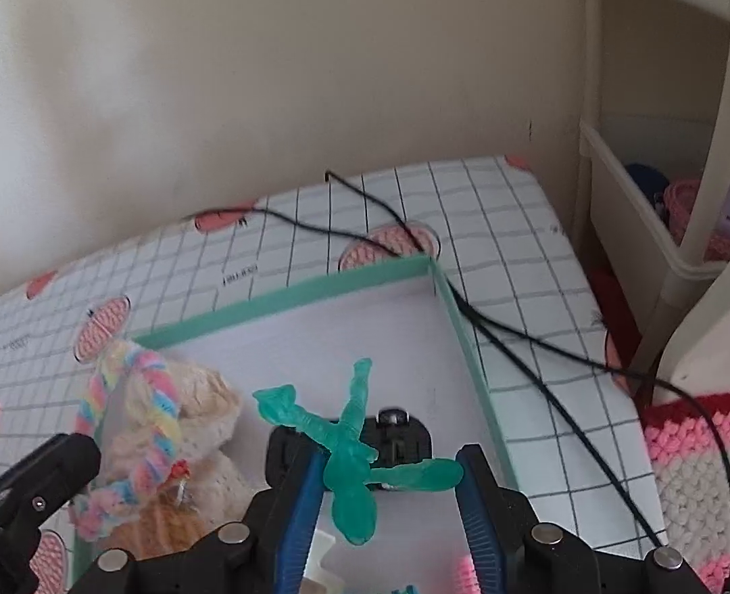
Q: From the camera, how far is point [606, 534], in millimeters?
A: 139 mm.
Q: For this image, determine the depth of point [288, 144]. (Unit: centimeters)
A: 40.8 cm.
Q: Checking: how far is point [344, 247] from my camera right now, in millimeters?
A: 302 mm.
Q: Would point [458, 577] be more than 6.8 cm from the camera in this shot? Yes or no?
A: Yes.
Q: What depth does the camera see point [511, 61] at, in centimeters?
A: 32.9 cm.
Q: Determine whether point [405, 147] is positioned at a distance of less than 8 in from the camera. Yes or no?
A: No.
